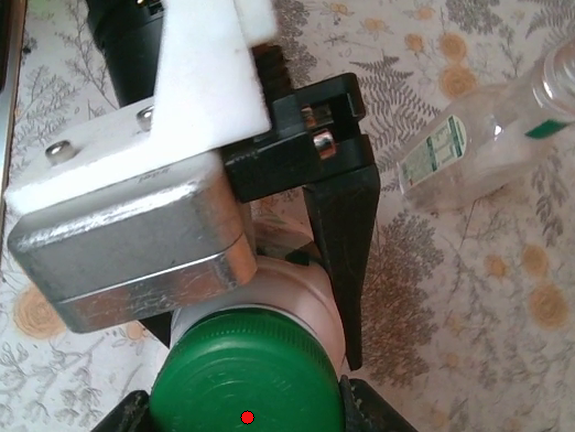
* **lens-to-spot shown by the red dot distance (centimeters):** 8
